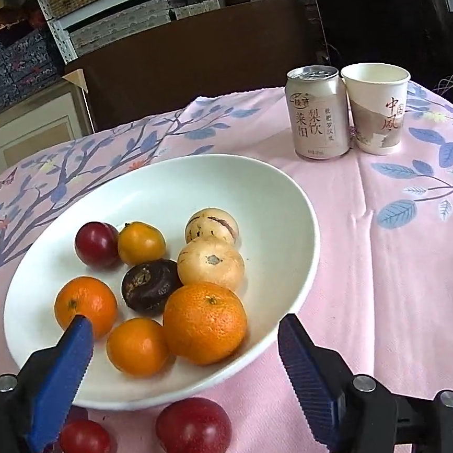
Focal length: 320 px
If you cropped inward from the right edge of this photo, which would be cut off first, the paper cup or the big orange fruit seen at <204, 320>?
The paper cup.
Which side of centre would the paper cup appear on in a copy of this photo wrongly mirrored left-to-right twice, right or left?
Right.
